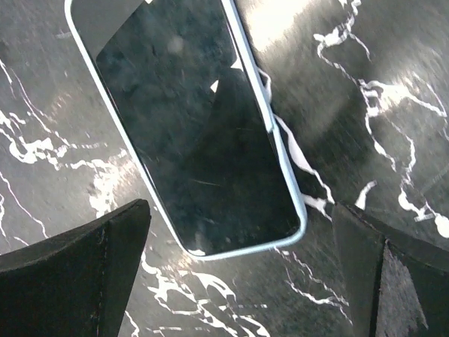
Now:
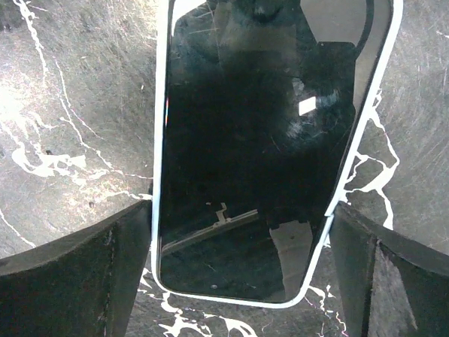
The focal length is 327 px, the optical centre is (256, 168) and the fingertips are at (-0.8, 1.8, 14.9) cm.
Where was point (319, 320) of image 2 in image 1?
[280, 265]
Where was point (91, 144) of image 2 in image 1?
[52, 129]
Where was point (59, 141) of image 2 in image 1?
[32, 130]
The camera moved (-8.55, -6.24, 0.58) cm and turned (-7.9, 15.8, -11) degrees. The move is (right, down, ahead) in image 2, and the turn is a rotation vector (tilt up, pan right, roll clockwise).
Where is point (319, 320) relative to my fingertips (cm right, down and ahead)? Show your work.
In image 1: (280, 265)
Lens distortion: small
Without the rotation = (280, 265) rotated by (7.9, -15.8, 11) degrees = (175, 213)
Disparity in x = 175 − 319 = -144 px
Pixels from centre = 175 − 256 = -81 px
Depth = (focal length × move right − pixels from centre × move ahead) ÷ disparity = (327 × (-8.55) − (-81) × 0.58) ÷ (-144) = (-2795.85 − (-46.98)) ÷ (-144) = -2748.87 ÷ (-144) = 19.1 cm
Right of the camera = (x − centre x) × depth ÷ focal length = (319 − 256) × 19.1 ÷ 327 = 3.7 cm
Down from the camera = (y − centre y) × depth ÷ focal length = (320 − 168) × 19.1 ÷ 327 = 8.9 cm
Offset = (right, down, depth) − fingertips = (3.7, 8.9, 19.1) − (-0.8, 1.8, 14.9) = (4.5, 7.1, 4.2) cm
Would the fingertips close on that exact spot? no
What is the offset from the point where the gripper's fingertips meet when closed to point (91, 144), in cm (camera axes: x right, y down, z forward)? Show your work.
In image 1: (52, 129)
Lens distortion: small
Without the rotation = (52, 129) rotated by (7.9, -15.8, 11) degrees = (-96, 4)
Disparity in x = -96 − 91 = -187 px
Pixels from centre = -96 − 256 = -352 px
Depth = (focal length × move right − pixels from centre × move ahead) ÷ disparity = (327 × (-8.55) − (-352) × 0.58) ÷ (-187) = (-2795.85 − (-204.16)) ÷ (-187) = -2591.69 ÷ (-187) = 13.9 cm
Right of the camera = (x − centre x) × depth ÷ focal length = (91 − 256) × 13.9 ÷ 327 = -7.0 cm
Down from the camera = (y − centre y) × depth ÷ focal length = (144 − 168) × 13.9 ÷ 327 = -1.0 cm
Offset = (right, down, depth) − fingertips = (-7.0, -1.0, 13.9) − (-0.8, 1.8, 14.9) = (-6.2, -2.8, -1.0) cm
Would the fingertips close on that exact spot? no
